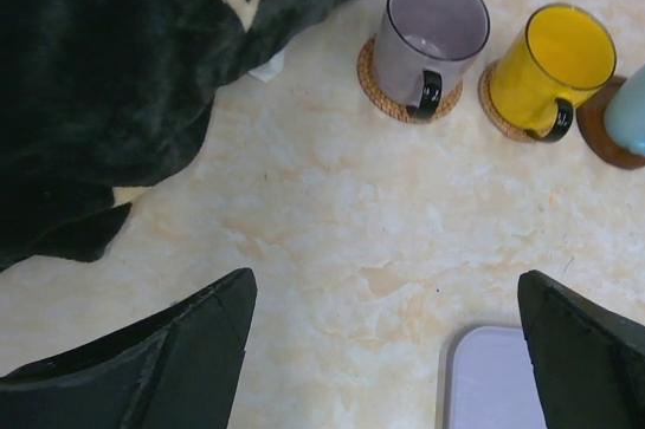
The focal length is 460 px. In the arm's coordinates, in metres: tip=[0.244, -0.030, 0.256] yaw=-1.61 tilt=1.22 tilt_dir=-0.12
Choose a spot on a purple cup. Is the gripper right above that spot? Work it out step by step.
Purple cup: pixel (432, 38)
Spot straight below the gripper: (322, 343)
Gap right in the image: about 0.090 m
Gap up in the image: about 0.290 m
Image right, in the arm's axes = (cos(yaw), sin(yaw)) = (cos(-1.61), sin(-1.61)) = (-0.039, -0.999)
Image up, in the arm's axes = (-sin(yaw), cos(yaw)) = (0.999, -0.039)
Move = gap right * image right + gap up * image up = 0.090 * (-0.039, -0.999) + 0.290 * (0.999, -0.039) = (0.286, -0.101) m
Target = tip + move = (0.244, -0.030) + (0.286, -0.101) = (0.530, -0.131) m
Length of the move = sqrt(0.286^2 + (-0.101)^2) = 0.303 m
Lined up (within 0.02 m)? 0.303 >= 0.02, so no
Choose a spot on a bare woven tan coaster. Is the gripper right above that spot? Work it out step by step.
Bare woven tan coaster: pixel (516, 134)
Spot straight below the gripper: (322, 343)
Gap right in the image: about 0.183 m
Gap up in the image: about 0.207 m
Image right, in the arm's axes = (cos(yaw), sin(yaw)) = (cos(-1.61), sin(-1.61)) = (-0.039, -0.999)
Image up, in the arm's axes = (-sin(yaw), cos(yaw)) = (0.999, -0.039)
Move = gap right * image right + gap up * image up = 0.183 * (-0.039, -0.999) + 0.207 * (0.999, -0.039) = (0.200, -0.191) m
Target = tip + move = (0.244, -0.030) + (0.200, -0.191) = (0.444, -0.221) m
Length of the move = sqrt(0.200^2 + (-0.191)^2) = 0.277 m
Lined up (within 0.02 m)? 0.277 >= 0.02, so no
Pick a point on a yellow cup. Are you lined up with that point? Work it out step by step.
Yellow cup: pixel (559, 62)
Spot straight below the gripper: (322, 343)
Gap right in the image: about 0.217 m
Gap up in the image: about 0.274 m
Image right, in the arm's axes = (cos(yaw), sin(yaw)) = (cos(-1.61), sin(-1.61)) = (-0.039, -0.999)
Image up, in the arm's axes = (-sin(yaw), cos(yaw)) = (0.999, -0.039)
Move = gap right * image right + gap up * image up = 0.217 * (-0.039, -0.999) + 0.274 * (0.999, -0.039) = (0.265, -0.227) m
Target = tip + move = (0.244, -0.030) + (0.265, -0.227) = (0.509, -0.257) m
Length of the move = sqrt(0.265^2 + (-0.227)^2) = 0.349 m
Lined up (within 0.02 m)? 0.349 >= 0.02, so no
